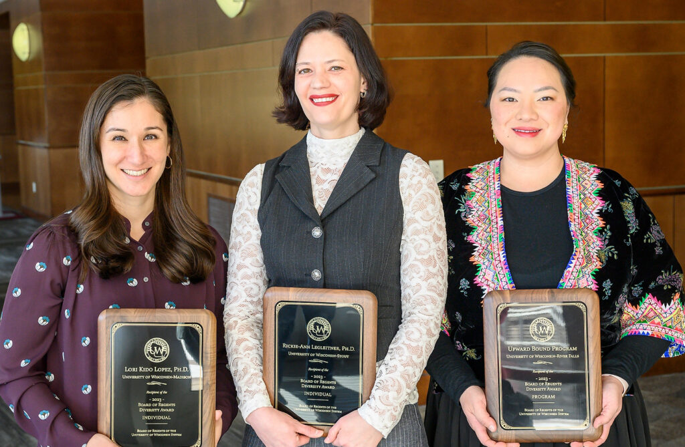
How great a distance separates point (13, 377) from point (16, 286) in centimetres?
21

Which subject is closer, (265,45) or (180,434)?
(180,434)

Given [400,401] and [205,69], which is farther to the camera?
[205,69]

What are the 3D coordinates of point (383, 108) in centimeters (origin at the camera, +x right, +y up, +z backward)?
(11, 31, -198)

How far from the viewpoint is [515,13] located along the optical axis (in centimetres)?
394

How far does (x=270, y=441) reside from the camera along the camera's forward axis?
1.71 m

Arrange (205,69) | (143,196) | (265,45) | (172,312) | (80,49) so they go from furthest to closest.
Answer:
(80,49)
(205,69)
(265,45)
(143,196)
(172,312)

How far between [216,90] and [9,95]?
9622 mm

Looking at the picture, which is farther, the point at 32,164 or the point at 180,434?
the point at 32,164

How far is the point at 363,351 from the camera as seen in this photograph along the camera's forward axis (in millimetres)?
1684

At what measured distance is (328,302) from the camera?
1671 millimetres

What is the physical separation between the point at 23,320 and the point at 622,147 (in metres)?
3.52

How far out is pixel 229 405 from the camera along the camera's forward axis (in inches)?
73.4

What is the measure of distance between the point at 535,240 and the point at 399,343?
482 mm

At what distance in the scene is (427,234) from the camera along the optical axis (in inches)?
70.4

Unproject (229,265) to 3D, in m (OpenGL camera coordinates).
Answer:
(-0.30, -0.11, -1.93)

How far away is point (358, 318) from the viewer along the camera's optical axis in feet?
5.47

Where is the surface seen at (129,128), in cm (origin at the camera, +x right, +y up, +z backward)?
(-54, 24, -183)

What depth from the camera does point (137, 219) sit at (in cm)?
191

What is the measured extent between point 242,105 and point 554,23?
2.35 meters

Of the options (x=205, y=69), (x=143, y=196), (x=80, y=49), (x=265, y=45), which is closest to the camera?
(x=143, y=196)

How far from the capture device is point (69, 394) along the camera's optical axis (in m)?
1.75

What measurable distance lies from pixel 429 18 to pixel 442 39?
0.13 meters
